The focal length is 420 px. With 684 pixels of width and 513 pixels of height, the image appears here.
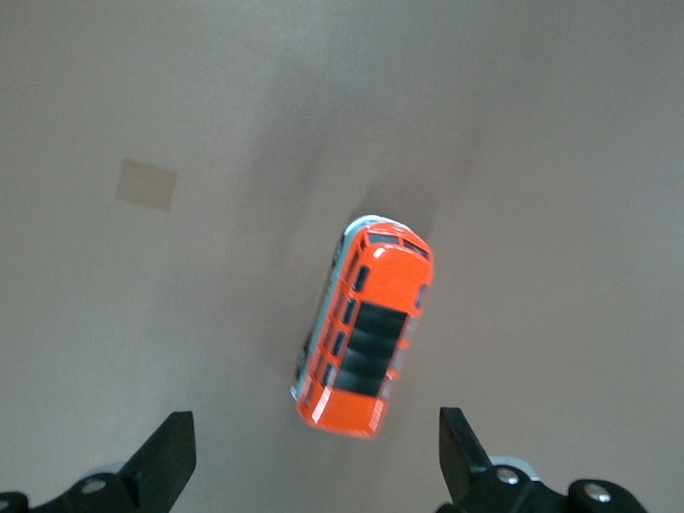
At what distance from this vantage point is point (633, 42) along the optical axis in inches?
10.73

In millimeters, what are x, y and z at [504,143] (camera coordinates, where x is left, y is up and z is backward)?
(-104, 76, -268)

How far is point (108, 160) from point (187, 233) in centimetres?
5.7

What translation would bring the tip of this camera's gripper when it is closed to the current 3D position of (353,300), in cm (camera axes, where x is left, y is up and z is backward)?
(-1.4, 4.2, -5.1)

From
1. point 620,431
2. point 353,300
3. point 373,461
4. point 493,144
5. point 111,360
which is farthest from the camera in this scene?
point 620,431

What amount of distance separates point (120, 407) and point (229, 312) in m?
0.089

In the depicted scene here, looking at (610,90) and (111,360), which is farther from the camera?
(610,90)

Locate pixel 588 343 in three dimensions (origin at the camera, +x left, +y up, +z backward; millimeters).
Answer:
(-182, -62, -307)

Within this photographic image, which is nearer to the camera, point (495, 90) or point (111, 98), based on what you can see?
point (111, 98)

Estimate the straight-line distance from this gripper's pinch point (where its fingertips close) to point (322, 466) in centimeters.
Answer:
14.4

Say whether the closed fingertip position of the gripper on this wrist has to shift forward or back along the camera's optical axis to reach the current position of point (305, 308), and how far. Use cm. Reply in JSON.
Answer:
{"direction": "forward", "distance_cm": 9.8}

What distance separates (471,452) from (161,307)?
7.72 inches

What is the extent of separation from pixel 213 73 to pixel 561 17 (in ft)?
0.719

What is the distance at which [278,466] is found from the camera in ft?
0.912

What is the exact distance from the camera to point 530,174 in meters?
0.275

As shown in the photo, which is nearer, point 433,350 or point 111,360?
point 111,360

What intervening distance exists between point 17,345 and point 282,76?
0.216 m

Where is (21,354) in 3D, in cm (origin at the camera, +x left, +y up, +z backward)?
(18.6, -5.3, -23.6)

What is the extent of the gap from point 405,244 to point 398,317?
3.9 cm

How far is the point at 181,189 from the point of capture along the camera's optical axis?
0.237 metres

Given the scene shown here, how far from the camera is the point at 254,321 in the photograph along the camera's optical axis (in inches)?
10.15

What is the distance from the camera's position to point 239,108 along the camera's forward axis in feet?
0.771

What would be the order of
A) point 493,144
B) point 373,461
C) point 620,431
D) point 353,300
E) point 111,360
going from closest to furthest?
point 353,300, point 111,360, point 493,144, point 373,461, point 620,431

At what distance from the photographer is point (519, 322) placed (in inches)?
11.54

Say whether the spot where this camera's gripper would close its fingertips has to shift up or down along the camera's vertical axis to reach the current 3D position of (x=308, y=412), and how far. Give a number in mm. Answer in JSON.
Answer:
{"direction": "down", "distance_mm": 20}

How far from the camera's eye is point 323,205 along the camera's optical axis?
0.253 metres

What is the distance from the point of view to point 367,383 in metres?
0.225
